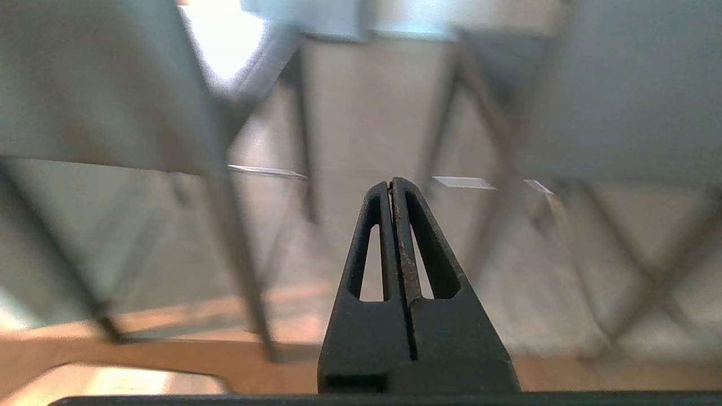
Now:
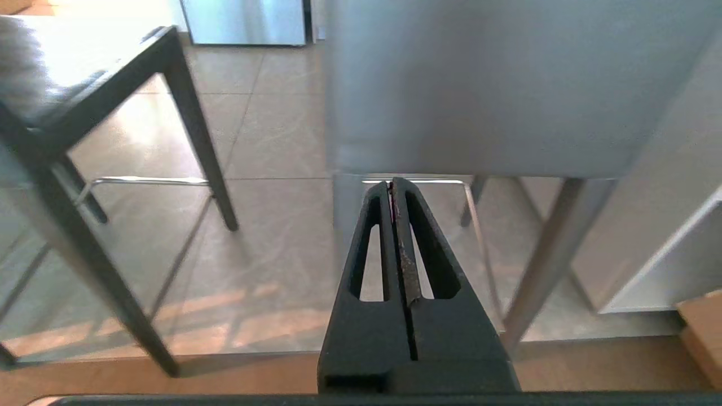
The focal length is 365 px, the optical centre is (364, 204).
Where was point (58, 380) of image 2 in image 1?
[166, 357]
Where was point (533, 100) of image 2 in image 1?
out of view
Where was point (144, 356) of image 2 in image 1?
[243, 340]
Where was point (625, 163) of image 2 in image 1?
out of view
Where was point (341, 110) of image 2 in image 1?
[540, 121]
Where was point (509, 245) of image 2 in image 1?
[585, 252]
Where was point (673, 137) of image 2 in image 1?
out of view
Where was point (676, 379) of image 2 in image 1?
out of view
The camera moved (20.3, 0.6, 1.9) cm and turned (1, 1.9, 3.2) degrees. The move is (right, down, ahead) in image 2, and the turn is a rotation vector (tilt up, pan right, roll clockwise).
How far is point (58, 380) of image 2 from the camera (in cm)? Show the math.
In image 1: (166, 357)
Lens distortion: small
With the camera's turn undone = (166, 357) rotated by (-1, -1.9, -3.2) degrees = (158, 379)
Parallax in x = 158 - 58 = 100 px
Pixels from centre = 158 - 364 = -206 px
Depth = (focal length × move right - pixels from centre × move ahead) / parallax = (365 × 20.3 - (-206) × 1.9) / 100 = (7409.5 - (-391.4)) / 100 = 7800.9 / 100 = 78.0 cm
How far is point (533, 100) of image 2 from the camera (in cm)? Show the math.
In image 1: out of view, so can't triangulate
Depth by eye ≈ 39.1 cm
